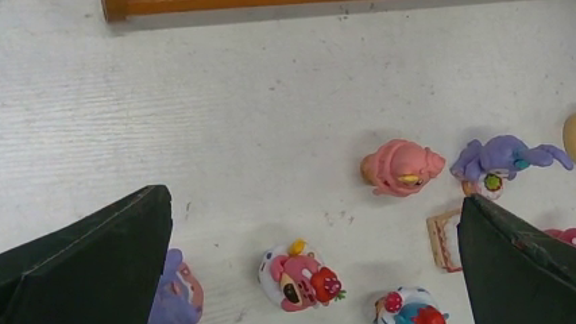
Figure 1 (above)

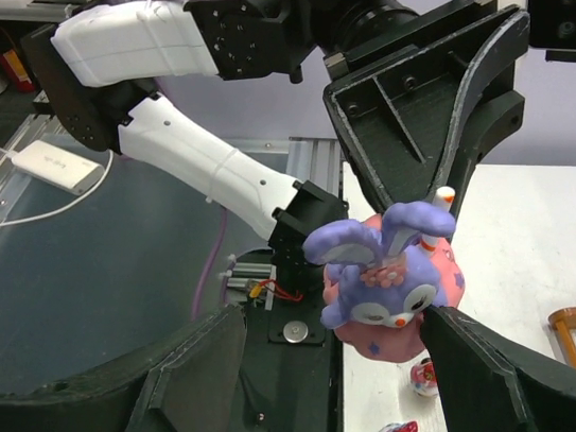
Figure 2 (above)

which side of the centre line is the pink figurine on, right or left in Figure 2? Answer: right
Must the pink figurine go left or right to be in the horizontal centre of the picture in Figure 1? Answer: left
